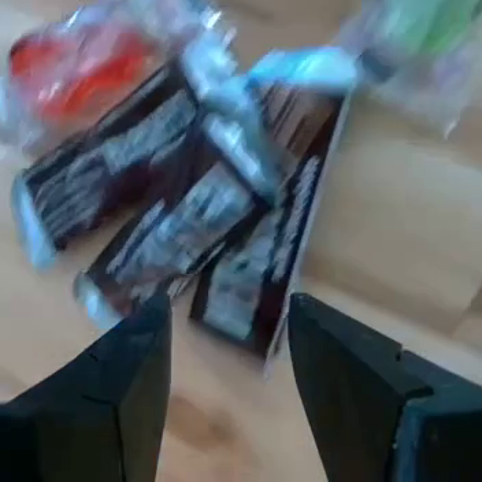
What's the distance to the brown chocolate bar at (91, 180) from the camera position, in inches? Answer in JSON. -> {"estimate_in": 5.2}
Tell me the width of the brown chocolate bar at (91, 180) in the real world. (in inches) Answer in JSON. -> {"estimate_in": 1.1}
